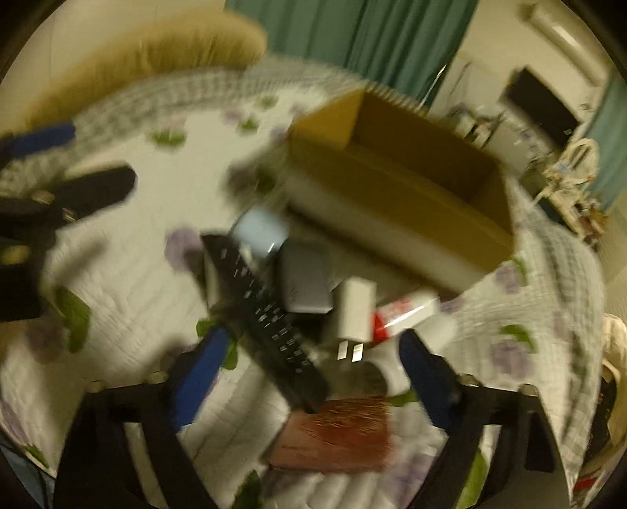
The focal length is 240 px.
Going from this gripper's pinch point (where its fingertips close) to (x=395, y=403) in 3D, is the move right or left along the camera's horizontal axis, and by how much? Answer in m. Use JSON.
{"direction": "right", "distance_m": 0.058}

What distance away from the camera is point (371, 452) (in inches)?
3.83

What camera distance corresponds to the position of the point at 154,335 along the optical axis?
4.90 inches

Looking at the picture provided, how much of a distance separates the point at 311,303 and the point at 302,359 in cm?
4.3

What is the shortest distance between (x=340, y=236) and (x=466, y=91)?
2.133 metres

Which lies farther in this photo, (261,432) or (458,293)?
(458,293)

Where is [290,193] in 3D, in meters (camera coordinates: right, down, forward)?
(-0.022, -0.065, 0.223)

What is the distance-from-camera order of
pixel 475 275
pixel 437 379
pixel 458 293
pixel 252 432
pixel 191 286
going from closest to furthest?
pixel 437 379
pixel 252 432
pixel 191 286
pixel 475 275
pixel 458 293

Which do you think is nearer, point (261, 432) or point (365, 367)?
point (261, 432)

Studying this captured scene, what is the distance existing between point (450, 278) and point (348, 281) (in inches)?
4.16

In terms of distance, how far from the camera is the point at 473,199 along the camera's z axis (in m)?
0.288

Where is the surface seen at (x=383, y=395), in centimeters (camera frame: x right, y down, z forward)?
(5.0, 9.6, 14.8)

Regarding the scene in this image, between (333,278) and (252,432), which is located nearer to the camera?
(252,432)

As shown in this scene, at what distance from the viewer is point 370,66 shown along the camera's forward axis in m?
1.574

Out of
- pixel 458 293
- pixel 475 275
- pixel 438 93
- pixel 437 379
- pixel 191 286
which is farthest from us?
pixel 438 93

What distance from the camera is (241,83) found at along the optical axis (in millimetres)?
279

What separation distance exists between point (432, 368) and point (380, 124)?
319 millimetres

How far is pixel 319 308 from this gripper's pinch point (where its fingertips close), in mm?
49

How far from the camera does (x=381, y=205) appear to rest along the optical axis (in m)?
0.186

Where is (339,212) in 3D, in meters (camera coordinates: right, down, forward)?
(0.023, -0.044, 0.212)

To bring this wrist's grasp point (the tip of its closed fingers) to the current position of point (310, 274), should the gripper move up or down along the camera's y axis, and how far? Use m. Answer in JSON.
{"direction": "up", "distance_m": 0.027}

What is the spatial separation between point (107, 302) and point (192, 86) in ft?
0.871

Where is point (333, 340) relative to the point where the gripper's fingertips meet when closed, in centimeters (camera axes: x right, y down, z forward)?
(1.4, 2.1, 4.2)

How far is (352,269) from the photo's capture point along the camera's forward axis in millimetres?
233

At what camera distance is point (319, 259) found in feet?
0.653

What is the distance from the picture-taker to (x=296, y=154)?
18.7cm

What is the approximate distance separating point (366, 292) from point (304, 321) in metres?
0.054
